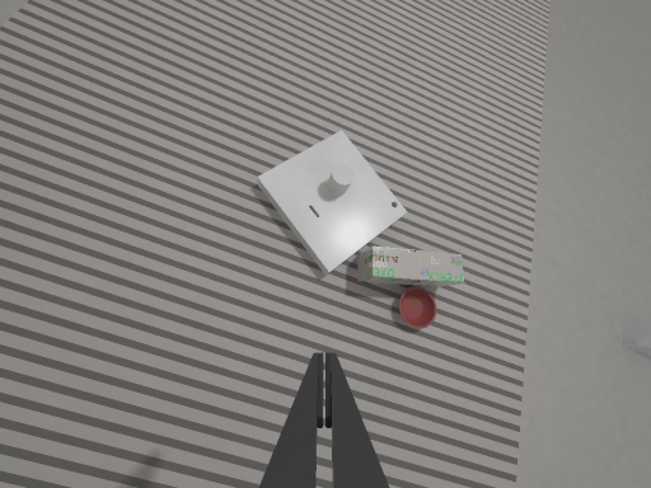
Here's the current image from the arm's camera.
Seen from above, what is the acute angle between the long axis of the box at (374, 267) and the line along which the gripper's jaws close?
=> 2 deg
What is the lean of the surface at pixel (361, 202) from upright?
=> 90 deg
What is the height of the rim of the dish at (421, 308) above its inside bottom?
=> 0.018 metres
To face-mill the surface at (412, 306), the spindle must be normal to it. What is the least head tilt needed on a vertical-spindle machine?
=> 0 deg
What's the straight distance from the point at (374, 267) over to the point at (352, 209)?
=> 0.112 metres
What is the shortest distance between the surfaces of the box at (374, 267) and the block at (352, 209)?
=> 0.007 metres
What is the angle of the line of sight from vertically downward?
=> 19 deg
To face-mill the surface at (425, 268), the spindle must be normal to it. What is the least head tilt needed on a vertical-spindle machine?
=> 0 deg
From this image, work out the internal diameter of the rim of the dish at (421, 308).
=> 0.060 metres
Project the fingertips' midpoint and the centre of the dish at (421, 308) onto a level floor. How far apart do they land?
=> 0.216 metres
